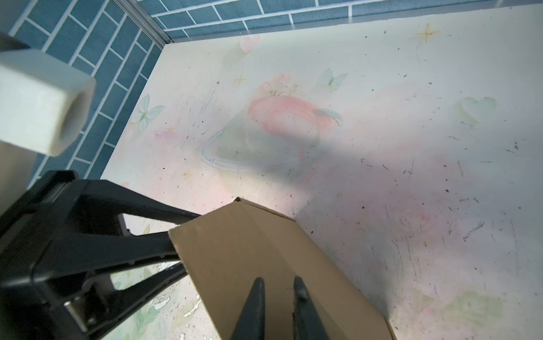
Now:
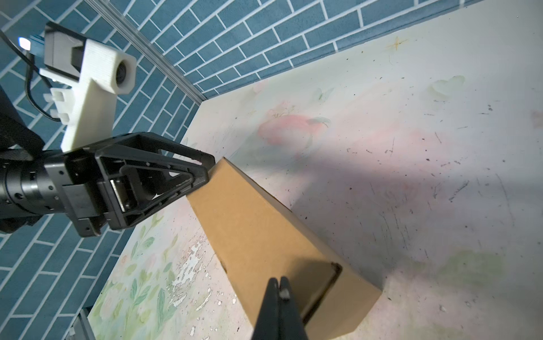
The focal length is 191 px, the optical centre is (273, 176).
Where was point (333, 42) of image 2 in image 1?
[349, 5]
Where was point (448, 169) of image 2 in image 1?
[466, 206]
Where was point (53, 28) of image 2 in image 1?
moved
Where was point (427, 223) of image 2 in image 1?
[439, 259]
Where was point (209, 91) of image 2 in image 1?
[175, 31]
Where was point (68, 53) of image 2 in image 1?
moved
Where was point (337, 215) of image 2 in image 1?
[347, 235]
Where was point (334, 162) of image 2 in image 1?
[346, 172]
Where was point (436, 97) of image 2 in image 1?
[463, 117]
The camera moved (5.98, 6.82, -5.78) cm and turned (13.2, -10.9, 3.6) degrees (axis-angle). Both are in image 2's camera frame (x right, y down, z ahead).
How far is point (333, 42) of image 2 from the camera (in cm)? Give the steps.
Match in image 1: (349, 5)
Lens distortion: small, but non-square pixels can throw off triangulation
Depth ~ 44.8 cm
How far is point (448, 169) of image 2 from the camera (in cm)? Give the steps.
Match in image 1: (466, 206)
Lens distortion: small
Without the rotation = (466, 206) rotated by (-13.2, 10.9, -3.6) degrees = (582, 251)
Parallax in x = 582 - 448 = 134 px
Pixels from centre = 582 - 273 = 309 px
Depth = (focal length * move right - pixels from centre * move ahead) / parallax = (191 * 5.98 - 309 * (-5.78)) / 134 = (1142.18 - (-1786.02)) / 134 = 2928.2 / 134 = 21.9 cm
